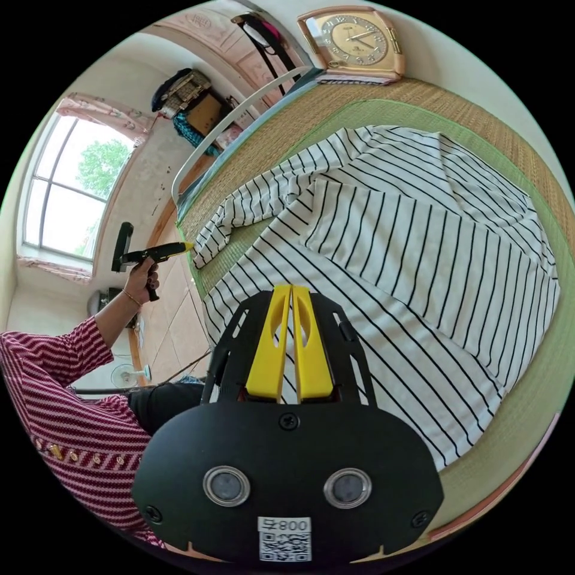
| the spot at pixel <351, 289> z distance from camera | 8 inches |
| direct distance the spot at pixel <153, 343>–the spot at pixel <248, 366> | 98 inches |
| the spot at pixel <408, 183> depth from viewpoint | 7 inches |
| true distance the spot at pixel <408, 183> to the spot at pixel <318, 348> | 10 inches |
